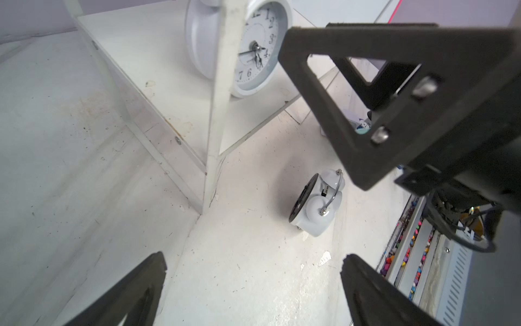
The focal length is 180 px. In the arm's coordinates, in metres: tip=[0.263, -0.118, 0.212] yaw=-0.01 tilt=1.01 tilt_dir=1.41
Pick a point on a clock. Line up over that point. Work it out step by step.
Clock: pixel (268, 14)
Going straight down, the gripper lands at: (224, 270)
Offset right in the image ≈ 0.002 m
Offset up in the image ≈ 0.164 m
Image right, in the arm's axes = (cos(yaw), sin(yaw)) = (cos(-0.01), sin(-0.01)) = (1.000, -0.010)
Image up, in the arm's axes = (-sin(yaw), cos(yaw)) = (0.010, 1.000)
Move = offset right × image right + offset up × image up = 0.002 × (1.000, -0.010) + 0.164 × (0.010, 1.000) = (0.004, 0.164) m
Goal = tip + move = (0.263, -0.118) + (0.004, 0.164) = (0.267, 0.046) m
Distance to move = √(0.004² + 0.164²) = 0.164 m
Lined up already (within 0.02 m)? 0.164 ≥ 0.02, so no
